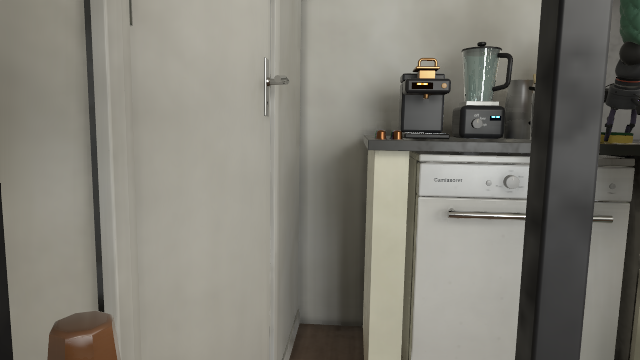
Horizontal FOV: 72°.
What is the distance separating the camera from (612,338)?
1.297 m

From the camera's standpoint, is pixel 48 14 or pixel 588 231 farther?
pixel 48 14

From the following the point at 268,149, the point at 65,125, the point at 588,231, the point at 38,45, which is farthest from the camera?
the point at 268,149

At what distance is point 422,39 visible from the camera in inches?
72.34

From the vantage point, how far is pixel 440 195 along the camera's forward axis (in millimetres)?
1283

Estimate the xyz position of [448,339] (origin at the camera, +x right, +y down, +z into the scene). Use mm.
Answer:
(391, 485, 1337)

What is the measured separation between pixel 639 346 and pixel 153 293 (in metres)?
1.401

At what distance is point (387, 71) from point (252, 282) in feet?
3.803

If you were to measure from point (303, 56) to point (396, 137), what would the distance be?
2.534ft

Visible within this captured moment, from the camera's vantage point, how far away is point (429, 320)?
1.335 m

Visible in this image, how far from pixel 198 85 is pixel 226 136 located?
165 mm

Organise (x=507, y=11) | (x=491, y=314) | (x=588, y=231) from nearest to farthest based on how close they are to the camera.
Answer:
(x=588, y=231) < (x=491, y=314) < (x=507, y=11)

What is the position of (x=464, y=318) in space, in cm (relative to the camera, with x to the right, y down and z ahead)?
(43.6, 41.8, 132.5)

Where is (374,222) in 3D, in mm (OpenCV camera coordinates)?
(161, 126, 1299)

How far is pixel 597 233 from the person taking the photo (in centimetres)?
126.4

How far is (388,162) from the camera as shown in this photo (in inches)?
50.17

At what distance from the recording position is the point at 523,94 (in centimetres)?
164.5

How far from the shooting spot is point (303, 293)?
6.602 feet

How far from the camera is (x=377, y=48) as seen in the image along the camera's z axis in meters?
1.856

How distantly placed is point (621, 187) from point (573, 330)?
127.2cm

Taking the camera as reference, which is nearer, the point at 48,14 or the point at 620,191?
the point at 48,14

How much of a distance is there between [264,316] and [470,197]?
26.99 inches
